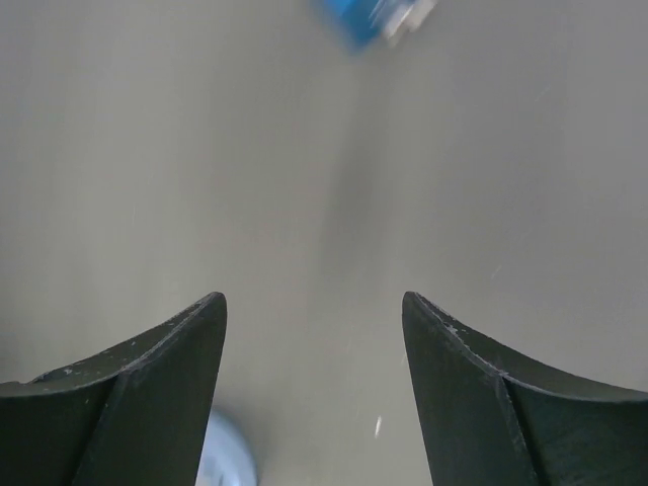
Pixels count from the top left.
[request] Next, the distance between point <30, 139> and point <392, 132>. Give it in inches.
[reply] ~10.6 in
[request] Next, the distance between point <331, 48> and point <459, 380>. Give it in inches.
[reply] ~9.1 in
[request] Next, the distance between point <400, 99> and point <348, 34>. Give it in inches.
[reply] ~2.1 in
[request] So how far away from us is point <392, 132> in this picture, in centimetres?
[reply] ~25.2 cm
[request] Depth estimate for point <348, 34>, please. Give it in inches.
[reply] ~9.9 in
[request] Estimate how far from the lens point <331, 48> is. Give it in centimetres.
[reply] ~25.5 cm
